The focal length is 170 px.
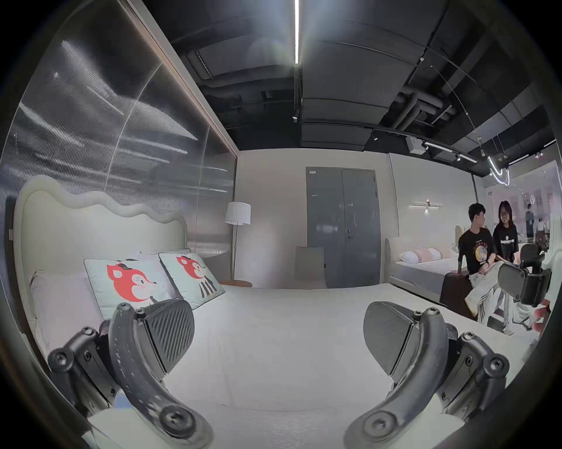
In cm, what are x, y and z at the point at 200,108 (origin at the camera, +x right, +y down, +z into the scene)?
(-104.3, -150.3, 164.7)

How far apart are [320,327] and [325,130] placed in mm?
2883

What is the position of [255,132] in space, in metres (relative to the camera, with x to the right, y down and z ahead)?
(-0.564, -2.015, 3.286)

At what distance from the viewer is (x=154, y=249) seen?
1.014 m

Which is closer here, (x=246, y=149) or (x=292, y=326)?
(x=292, y=326)

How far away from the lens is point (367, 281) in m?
2.773

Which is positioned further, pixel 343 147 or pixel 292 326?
pixel 343 147

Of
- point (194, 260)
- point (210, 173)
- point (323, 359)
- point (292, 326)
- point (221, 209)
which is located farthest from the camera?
point (221, 209)

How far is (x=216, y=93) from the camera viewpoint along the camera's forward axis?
7.616 ft

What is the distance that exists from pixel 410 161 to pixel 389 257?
2.280 metres

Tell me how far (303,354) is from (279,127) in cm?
377.5

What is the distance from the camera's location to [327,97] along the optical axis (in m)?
1.747

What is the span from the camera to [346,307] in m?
0.881

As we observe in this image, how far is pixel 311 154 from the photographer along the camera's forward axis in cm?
308.1

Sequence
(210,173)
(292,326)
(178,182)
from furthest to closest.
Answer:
(210,173), (178,182), (292,326)

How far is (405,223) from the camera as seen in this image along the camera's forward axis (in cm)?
276.8

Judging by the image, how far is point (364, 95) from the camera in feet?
5.215

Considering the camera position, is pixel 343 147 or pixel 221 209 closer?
pixel 221 209

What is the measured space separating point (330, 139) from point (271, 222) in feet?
6.354

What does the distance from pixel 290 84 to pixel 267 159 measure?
1514mm

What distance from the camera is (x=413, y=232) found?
273.0 cm

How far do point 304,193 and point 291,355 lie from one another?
9.102 ft

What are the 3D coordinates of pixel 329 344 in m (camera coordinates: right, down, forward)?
(0.187, 0.472, 0.525)
